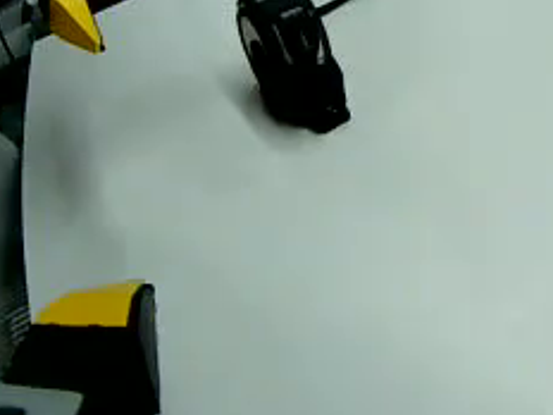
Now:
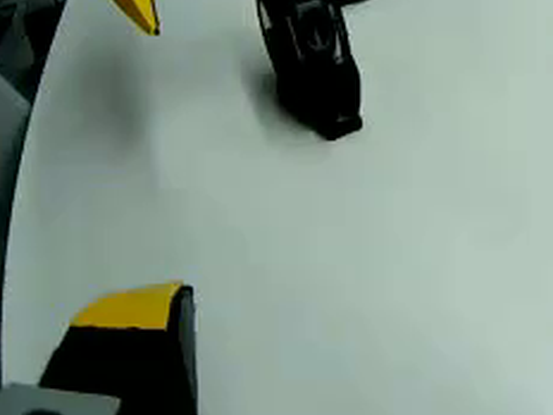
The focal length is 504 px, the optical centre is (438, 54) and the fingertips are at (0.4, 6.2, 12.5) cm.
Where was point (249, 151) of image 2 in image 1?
[241, 159]
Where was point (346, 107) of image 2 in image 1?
[335, 101]
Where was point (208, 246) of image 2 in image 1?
[208, 254]
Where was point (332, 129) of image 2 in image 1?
[324, 123]
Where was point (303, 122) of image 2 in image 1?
[292, 124]
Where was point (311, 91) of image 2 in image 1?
[298, 93]
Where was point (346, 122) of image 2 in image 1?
[337, 114]
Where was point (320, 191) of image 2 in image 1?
[311, 191]
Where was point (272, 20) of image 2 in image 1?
[258, 31]
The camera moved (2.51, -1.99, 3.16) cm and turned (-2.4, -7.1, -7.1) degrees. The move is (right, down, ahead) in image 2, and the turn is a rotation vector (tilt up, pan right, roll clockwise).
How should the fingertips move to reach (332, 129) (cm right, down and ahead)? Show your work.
In image 1: (324, 123)
Lens distortion: small
With the camera's turn undone = (324, 123) rotated by (2.4, 7.1, 7.1) degrees = (382, 90)
Shift in x = 382 - 332 = 50 px
Pixels from centre = 382 - 438 = -56 px
Depth = (focal length * move right - pixels from centre * move ahead) / shift = (504 * 2.51 - (-56) * 3.16) / 50 = (1265.04 - (-176.96)) / 50 = 1442 / 50 = 28.8 cm
Right of the camera ≈ -6.2 cm
Down from the camera ≈ 4.5 cm
Offset = (right, down, depth) - fingertips = (-6.2, 4.5, 28.8) - (0.4, 6.2, 12.5) = (-6.6, -1.7, 16.3) cm
Is that point where the fingertips would close? no
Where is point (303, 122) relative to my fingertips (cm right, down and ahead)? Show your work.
In image 1: (292, 124)
Lens distortion: small
With the camera's turn undone = (292, 124) rotated by (2.4, 7.1, 7.1) degrees = (352, 87)
Shift in x = 352 - 303 = 49 px
Pixels from centre = 352 - 438 = -86 px
Depth = (focal length * move right - pixels from centre * move ahead) / shift = (504 * 2.51 - (-86) * 3.16) / 49 = (1265.04 - (-271.76)) / 49 = 1536.8 / 49 = 31.4 cm
Right of the camera ≈ -8.6 cm
Down from the camera ≈ 4.4 cm
Offset = (right, down, depth) - fingertips = (-8.6, 4.4, 31.4) - (0.4, 6.2, 12.5) = (-9.0, -1.8, 18.9) cm
Is that point where the fingertips would close? no
